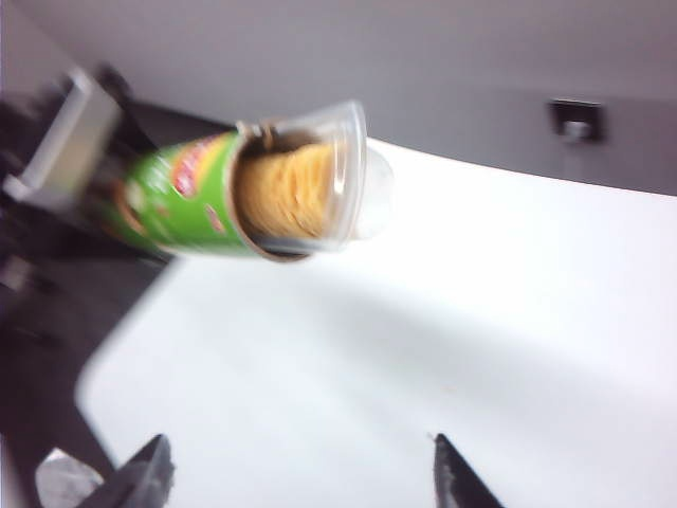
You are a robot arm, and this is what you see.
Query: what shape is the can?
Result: it's a cylinder.
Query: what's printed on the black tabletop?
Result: the tabletop is white and looks plain
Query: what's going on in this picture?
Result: a green can is being held tilted above a white table, with a clear plastic tray of chips sticking out of its open end.
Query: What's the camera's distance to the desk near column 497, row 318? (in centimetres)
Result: 39.0 centimeters
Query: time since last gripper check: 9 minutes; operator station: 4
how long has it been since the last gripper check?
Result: 9 minutes
